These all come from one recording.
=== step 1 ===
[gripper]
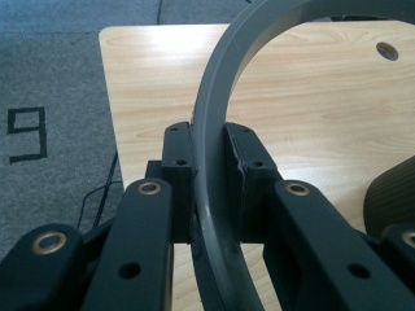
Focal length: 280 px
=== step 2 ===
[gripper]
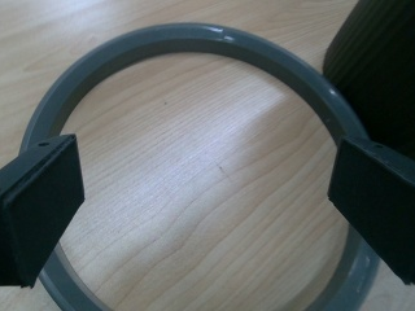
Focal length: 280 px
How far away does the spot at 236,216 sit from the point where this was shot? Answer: 20.4 cm
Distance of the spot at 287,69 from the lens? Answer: 25.4 cm
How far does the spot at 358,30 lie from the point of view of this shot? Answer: 22.6 cm
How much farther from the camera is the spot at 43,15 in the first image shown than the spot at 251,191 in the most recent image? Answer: 100.9 cm
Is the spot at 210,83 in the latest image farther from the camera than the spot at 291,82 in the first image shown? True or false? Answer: false
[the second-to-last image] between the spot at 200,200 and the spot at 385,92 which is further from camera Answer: the spot at 385,92
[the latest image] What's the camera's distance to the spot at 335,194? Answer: 9.5 cm
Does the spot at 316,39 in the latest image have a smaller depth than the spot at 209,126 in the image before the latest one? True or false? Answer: false
